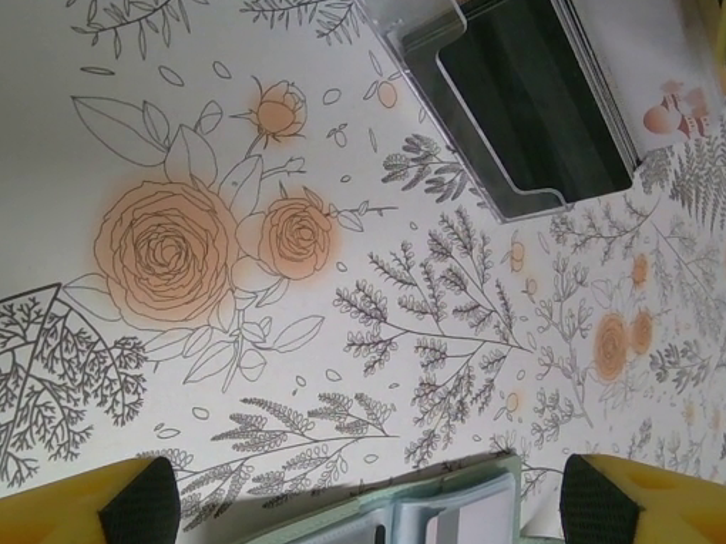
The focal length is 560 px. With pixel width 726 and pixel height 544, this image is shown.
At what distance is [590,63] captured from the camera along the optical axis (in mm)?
196

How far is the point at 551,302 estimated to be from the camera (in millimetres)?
275

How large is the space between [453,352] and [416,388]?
24 mm

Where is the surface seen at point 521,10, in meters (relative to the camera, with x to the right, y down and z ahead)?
(0.053, -0.088, 0.187)

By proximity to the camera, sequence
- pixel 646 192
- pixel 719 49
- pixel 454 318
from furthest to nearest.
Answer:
pixel 646 192, pixel 454 318, pixel 719 49

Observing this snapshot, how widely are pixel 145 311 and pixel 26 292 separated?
29 mm

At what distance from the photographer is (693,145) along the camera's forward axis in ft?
1.285

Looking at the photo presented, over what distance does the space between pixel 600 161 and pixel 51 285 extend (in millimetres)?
192

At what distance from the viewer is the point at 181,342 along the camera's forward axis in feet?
0.504

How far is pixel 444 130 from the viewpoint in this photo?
0.728ft

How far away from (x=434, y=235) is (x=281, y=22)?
0.096 m

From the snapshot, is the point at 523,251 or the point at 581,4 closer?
the point at 581,4

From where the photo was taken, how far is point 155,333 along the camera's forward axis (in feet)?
0.490

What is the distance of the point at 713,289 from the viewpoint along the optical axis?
1.391 ft

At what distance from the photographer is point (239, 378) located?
0.543ft

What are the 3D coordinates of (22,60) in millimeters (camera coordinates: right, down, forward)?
(-79, -49, 127)

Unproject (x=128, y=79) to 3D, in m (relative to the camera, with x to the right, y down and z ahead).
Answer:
(-0.061, -0.050, 0.143)

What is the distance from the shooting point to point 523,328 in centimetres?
26.0

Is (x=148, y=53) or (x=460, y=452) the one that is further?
(x=460, y=452)

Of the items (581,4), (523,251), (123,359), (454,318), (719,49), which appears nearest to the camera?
(123,359)

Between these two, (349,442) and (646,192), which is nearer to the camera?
(349,442)

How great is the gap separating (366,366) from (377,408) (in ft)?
0.055

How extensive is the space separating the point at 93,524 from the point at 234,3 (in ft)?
0.475
